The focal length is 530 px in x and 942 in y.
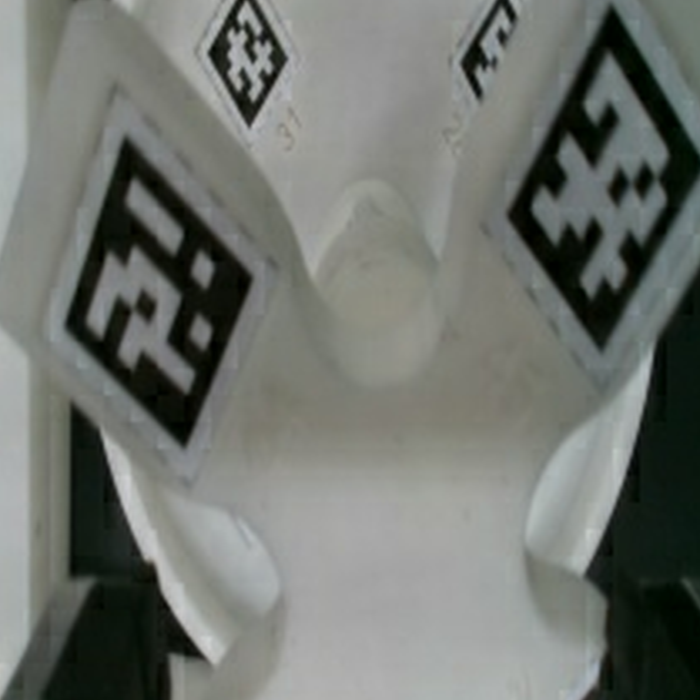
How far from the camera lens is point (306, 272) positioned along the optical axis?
8.2 centimetres

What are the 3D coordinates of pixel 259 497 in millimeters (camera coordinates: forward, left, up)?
(83, 14, -13)

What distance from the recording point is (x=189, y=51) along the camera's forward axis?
18.6 centimetres

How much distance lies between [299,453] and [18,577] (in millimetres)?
157

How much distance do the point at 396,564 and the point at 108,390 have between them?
0.153 ft

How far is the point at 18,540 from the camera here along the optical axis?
7.32 inches

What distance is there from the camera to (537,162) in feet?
0.24

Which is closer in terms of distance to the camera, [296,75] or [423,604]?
[423,604]

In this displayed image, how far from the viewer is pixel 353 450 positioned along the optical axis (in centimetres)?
8.1

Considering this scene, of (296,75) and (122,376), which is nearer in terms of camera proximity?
(122,376)

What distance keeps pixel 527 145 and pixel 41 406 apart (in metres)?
0.18

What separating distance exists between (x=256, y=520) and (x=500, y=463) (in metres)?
0.04

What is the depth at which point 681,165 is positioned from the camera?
72 mm

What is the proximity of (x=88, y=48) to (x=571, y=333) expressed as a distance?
2.73 inches

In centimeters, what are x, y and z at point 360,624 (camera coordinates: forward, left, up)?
(8.9, -0.2, -2.6)

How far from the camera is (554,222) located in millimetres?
74

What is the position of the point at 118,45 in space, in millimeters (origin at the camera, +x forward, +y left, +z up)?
(68, 30, 22)

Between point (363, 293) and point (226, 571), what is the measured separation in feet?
0.44

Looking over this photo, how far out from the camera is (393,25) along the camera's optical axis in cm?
18.5

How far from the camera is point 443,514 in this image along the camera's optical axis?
84mm
